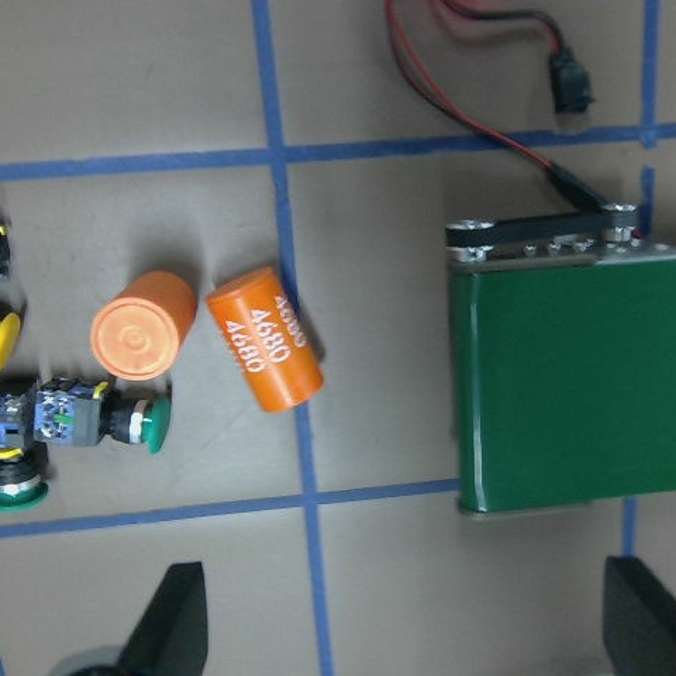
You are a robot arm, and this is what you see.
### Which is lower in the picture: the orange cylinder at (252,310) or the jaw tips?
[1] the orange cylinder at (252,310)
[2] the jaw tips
2

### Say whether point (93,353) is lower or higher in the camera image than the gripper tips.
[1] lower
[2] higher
2

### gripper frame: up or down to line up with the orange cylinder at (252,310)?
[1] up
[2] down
1

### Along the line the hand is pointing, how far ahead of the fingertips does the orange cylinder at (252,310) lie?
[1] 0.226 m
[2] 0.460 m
1

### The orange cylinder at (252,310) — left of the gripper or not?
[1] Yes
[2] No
1

